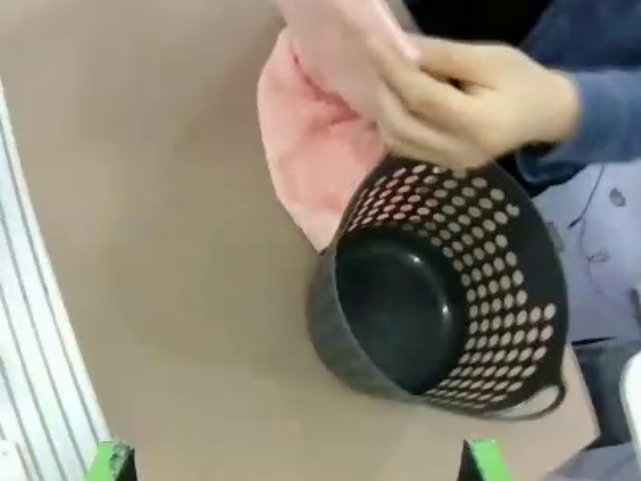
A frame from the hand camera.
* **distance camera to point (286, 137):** 0.702 m.
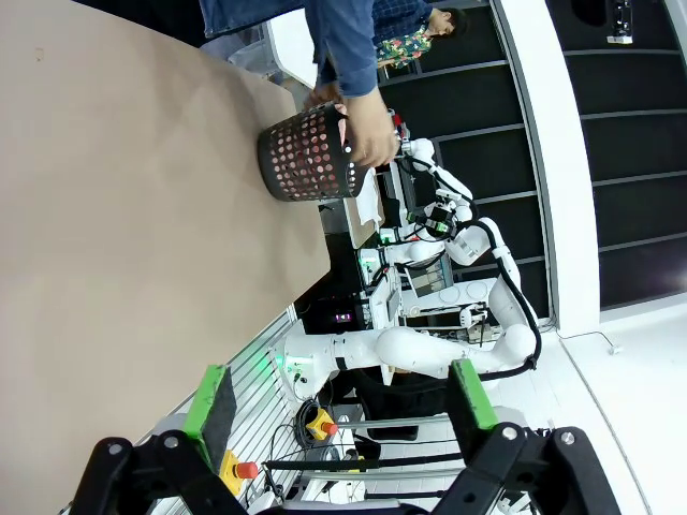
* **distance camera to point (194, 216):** 0.613 m.
